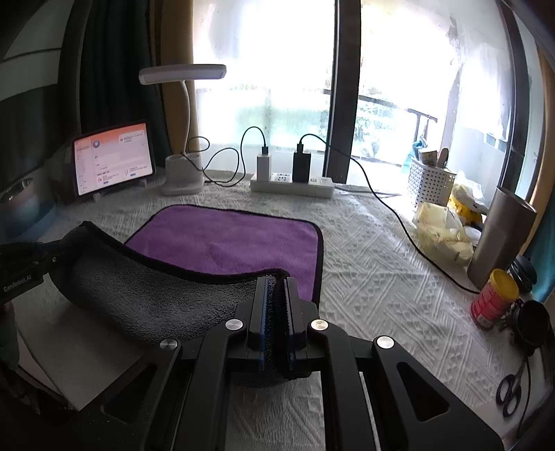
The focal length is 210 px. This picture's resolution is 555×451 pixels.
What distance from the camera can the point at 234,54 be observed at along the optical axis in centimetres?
48.7

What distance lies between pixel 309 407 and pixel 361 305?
0.423 ft

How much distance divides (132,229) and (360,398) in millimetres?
394

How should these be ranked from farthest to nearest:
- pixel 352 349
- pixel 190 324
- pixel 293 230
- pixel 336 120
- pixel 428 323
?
pixel 336 120
pixel 293 230
pixel 428 323
pixel 190 324
pixel 352 349

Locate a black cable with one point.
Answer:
(403, 227)

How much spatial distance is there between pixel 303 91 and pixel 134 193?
550mm

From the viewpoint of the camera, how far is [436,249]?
10.26 inches

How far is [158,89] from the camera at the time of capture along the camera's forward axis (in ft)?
1.407

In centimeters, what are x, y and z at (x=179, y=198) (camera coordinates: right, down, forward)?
(-20.9, -6.3, 43.4)

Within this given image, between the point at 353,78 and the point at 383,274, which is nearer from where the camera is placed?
the point at 383,274

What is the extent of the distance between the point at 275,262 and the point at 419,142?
0.457 metres

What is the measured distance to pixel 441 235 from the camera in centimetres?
25.9

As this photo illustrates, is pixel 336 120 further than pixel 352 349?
Yes

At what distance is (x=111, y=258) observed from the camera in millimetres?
166

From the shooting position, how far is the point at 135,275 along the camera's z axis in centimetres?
15.7

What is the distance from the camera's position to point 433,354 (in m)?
0.147

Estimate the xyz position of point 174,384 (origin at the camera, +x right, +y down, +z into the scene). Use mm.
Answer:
(-33, 52, 51)

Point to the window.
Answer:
[270, 86]

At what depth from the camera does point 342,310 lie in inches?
8.35
